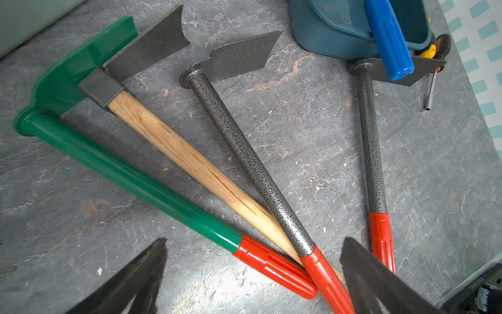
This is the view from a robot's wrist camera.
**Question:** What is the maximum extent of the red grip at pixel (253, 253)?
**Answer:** 10.6cm

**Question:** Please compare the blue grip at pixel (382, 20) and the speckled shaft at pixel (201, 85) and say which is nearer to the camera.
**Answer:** The speckled shaft

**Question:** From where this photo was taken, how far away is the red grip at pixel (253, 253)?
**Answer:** 19.2cm

